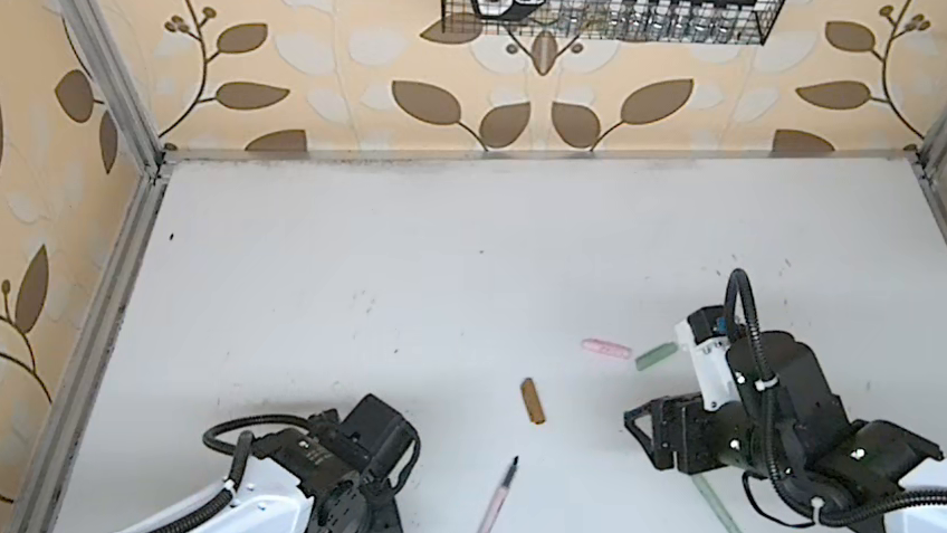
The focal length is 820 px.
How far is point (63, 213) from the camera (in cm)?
103.8
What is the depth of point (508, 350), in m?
1.015
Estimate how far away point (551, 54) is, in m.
1.122
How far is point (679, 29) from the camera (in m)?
0.898
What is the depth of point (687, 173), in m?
1.214
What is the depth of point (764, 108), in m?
1.193
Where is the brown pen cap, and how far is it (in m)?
(535, 408), 0.964 m
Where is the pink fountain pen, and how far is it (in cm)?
(493, 514), 88.3 cm
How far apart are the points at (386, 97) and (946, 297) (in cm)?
80.0
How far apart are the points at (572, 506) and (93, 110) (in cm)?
81.9
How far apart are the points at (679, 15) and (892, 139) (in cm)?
54.2
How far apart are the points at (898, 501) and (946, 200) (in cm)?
81.1
